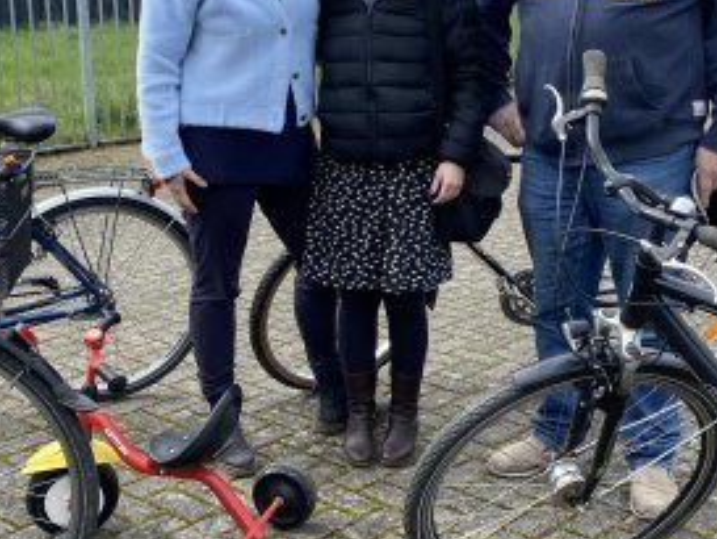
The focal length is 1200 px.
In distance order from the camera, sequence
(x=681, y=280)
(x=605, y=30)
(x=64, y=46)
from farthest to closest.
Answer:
(x=64, y=46), (x=605, y=30), (x=681, y=280)

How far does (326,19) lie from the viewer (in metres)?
3.57

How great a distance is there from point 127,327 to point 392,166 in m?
1.83

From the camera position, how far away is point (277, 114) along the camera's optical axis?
11.6ft

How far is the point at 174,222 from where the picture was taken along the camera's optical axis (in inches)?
177

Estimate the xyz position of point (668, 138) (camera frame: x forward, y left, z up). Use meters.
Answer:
(3.40, -0.87, 0.37)

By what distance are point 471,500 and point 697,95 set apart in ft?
4.28

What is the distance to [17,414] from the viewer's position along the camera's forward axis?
285cm

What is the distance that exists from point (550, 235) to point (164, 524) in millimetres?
1447

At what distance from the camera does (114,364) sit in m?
4.76

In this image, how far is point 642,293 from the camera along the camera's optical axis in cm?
283

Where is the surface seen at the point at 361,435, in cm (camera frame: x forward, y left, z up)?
(398, -1, -55)

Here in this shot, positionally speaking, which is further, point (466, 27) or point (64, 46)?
point (64, 46)

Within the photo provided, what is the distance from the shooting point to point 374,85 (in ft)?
11.5

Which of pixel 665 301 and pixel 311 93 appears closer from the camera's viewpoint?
pixel 665 301

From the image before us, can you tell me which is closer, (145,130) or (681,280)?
(681,280)

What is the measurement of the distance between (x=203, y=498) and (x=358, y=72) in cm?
139

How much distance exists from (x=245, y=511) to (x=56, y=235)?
1.47m

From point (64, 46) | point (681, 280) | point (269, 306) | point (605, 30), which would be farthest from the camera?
point (64, 46)

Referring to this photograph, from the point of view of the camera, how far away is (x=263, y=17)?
345 cm

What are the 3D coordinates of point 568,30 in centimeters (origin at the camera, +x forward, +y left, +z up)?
(336, -58, 67)

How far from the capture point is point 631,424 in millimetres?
3184

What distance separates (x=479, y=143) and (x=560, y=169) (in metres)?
0.26
